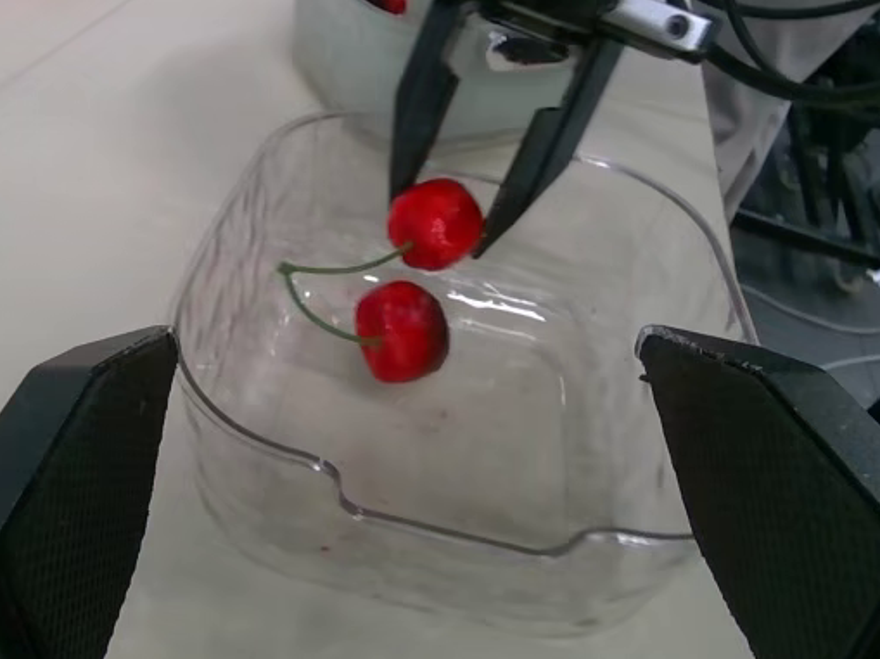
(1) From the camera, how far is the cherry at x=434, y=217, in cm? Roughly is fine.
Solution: I'd estimate 21 cm.
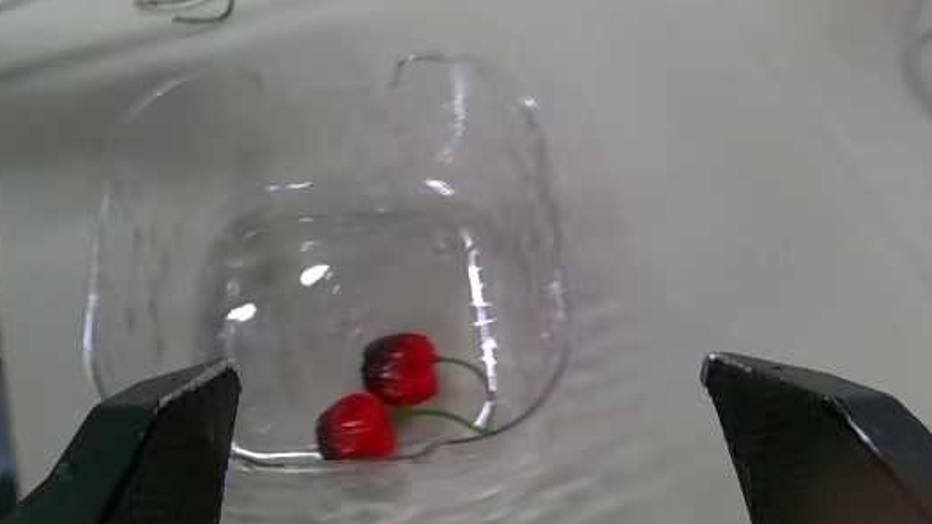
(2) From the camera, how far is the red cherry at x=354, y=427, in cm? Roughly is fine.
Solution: I'd estimate 25 cm.
